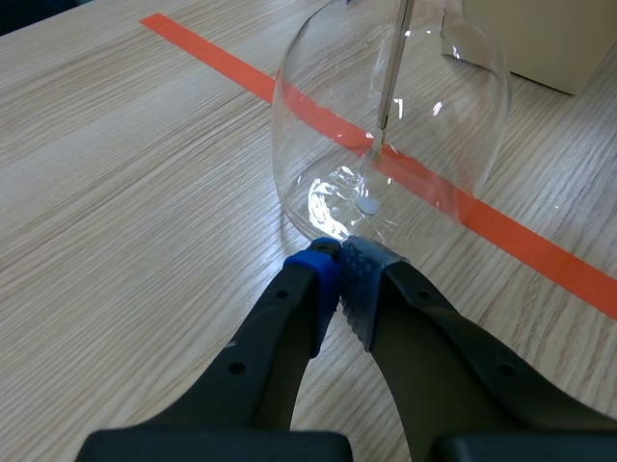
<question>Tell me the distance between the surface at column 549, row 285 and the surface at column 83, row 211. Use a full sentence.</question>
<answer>Going straight from the surface at column 549, row 285 to the surface at column 83, row 211 covers 0.232 metres.</answer>
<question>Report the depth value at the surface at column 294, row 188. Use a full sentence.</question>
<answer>Looking through the camera, the surface at column 294, row 188 is about 0.199 metres away.</answer>
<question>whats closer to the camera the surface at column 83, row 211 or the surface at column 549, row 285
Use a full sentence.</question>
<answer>Comparing the surface at column 83, row 211 with the surface at column 549, row 285, the nearer to the camera is the surface at column 549, row 285.</answer>
